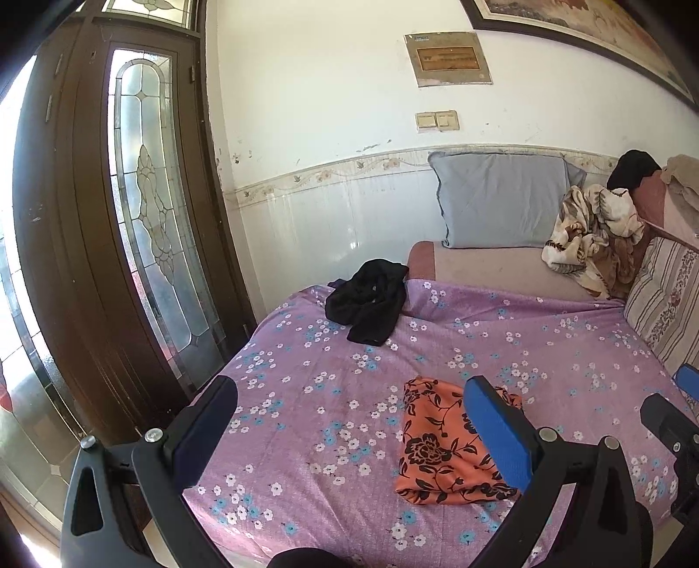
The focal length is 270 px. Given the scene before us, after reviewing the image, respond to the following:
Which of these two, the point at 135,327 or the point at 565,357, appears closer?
the point at 565,357

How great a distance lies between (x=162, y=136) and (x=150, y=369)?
95.2 cm

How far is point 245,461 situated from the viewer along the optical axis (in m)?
0.434

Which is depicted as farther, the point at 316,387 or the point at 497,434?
the point at 316,387

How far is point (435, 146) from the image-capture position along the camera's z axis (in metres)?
0.912

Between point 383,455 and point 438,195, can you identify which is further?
point 438,195

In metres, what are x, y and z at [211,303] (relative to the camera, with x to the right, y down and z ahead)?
(-0.637, 0.016, 1.128)

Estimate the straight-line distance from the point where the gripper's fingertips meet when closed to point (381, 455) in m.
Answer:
0.392

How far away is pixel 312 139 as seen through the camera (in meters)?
1.033

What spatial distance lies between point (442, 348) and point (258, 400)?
51.2 centimetres

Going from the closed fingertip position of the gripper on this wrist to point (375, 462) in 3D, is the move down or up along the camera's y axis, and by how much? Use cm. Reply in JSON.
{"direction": "down", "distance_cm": 25.4}

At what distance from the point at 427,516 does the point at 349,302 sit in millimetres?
668

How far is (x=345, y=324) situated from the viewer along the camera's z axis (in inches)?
34.27

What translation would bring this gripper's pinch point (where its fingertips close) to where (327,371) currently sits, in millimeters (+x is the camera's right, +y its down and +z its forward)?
(-56, 154, 569)

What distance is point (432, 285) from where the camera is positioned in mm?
844

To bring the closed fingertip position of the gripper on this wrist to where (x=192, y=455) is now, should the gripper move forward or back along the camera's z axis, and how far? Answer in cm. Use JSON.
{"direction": "back", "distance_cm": 6.5}

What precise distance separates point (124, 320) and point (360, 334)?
0.817 m

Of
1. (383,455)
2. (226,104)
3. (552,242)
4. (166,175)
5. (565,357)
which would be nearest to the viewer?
(383,455)

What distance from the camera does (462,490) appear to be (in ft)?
0.994

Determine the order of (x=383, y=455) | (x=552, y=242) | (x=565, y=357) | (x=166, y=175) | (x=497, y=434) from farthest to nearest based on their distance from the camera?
(x=166, y=175), (x=552, y=242), (x=565, y=357), (x=383, y=455), (x=497, y=434)

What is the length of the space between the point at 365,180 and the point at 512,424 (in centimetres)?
111.9

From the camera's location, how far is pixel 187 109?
33.85 inches

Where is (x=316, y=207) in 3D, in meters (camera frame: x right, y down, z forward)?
(-0.148, -0.420, 1.157)

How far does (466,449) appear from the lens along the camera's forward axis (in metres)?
0.353

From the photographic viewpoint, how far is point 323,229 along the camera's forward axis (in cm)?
119.2

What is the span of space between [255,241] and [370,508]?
4.218ft

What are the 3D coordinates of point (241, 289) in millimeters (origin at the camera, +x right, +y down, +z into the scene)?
(-555, -56, 1315)
